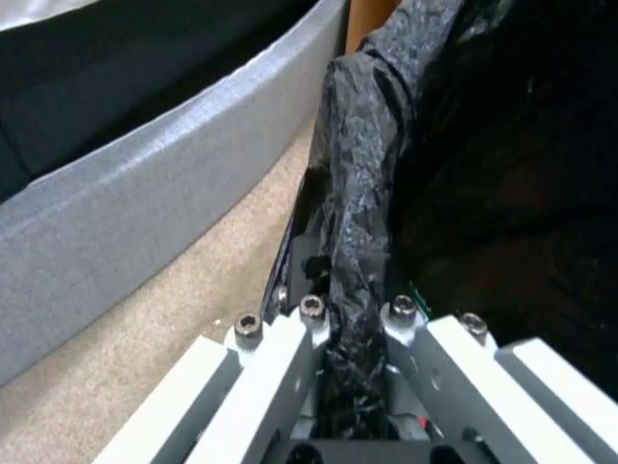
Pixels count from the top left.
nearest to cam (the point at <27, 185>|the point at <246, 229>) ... point at <27, 185>
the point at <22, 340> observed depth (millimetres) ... 414
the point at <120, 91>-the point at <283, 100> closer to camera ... point at <120, 91>
